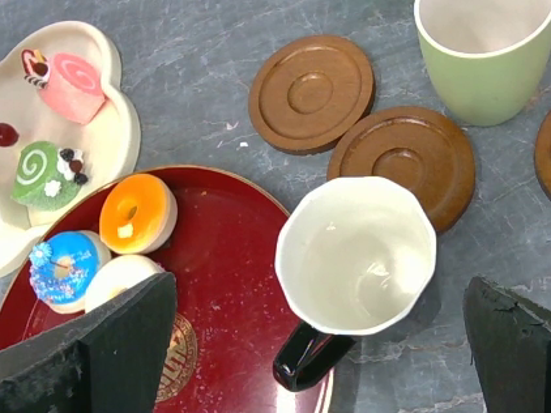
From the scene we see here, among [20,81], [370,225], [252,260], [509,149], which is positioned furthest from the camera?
[20,81]

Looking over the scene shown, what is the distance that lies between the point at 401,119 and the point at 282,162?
0.337 feet

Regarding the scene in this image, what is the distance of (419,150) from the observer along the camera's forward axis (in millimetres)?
372

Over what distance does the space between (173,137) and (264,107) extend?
95 millimetres

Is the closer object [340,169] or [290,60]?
[340,169]

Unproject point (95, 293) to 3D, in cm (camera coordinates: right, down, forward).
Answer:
(-13.9, 6.8, 41.0)

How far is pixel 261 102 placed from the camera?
1.457ft

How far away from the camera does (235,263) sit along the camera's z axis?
0.40 meters

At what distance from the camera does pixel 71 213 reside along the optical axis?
1.500 feet

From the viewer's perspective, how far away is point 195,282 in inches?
16.20

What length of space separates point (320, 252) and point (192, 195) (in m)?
0.18

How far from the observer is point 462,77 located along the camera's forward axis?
1.005 ft

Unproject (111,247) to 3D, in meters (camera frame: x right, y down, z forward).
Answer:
(-0.131, 0.033, 0.423)

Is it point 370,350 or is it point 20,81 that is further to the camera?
point 20,81

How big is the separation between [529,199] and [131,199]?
1.000 feet

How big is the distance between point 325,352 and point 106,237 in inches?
9.10

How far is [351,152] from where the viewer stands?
0.39 metres

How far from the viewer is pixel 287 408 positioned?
1.139 feet

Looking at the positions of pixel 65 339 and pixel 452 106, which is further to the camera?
pixel 452 106

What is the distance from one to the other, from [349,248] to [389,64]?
0.19 metres

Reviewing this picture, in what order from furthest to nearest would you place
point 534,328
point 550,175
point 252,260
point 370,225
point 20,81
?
point 20,81, point 252,260, point 550,175, point 370,225, point 534,328

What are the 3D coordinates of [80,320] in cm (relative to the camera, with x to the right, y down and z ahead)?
(-4.1, 2.4, 11.2)

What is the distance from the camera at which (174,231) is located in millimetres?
436
